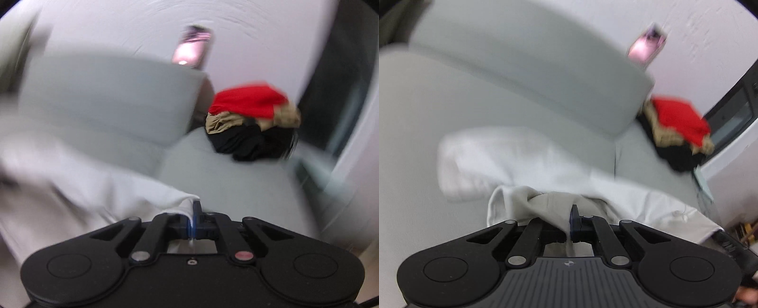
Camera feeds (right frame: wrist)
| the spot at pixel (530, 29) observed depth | 35.0 cm. |
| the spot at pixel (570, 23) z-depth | 36.1 cm. |
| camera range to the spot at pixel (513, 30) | 34.4 cm. |
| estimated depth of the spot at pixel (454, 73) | 35.2 cm. |
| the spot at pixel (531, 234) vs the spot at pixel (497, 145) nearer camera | The spot at pixel (531, 234). |
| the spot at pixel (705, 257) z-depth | 5.0 cm. |
